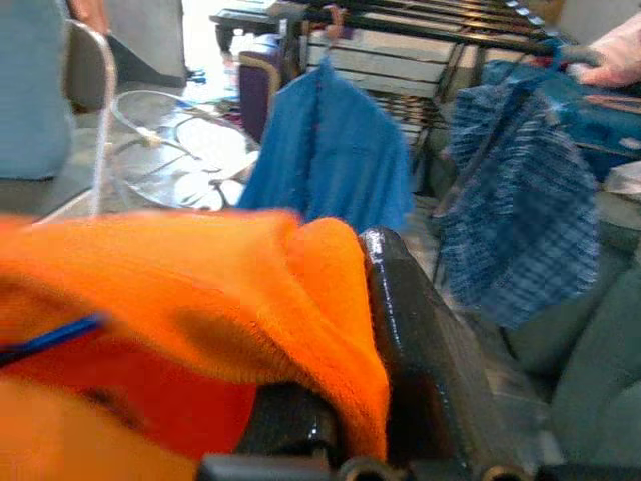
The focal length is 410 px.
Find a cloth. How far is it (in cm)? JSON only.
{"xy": [519, 248], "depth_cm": 73.6}
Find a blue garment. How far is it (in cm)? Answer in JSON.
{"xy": [335, 157], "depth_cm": 69.9}
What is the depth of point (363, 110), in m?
0.637
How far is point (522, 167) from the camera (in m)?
0.698
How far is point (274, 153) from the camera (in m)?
0.761
